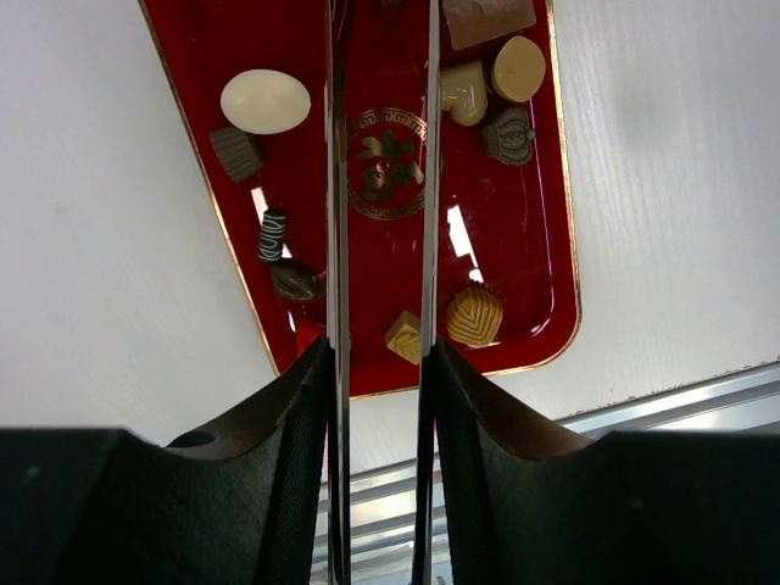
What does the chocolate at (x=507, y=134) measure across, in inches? 0.9
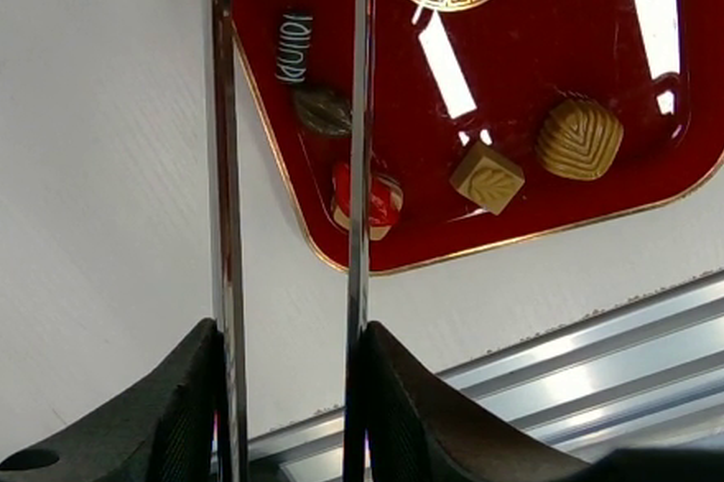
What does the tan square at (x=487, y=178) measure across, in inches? 1.0
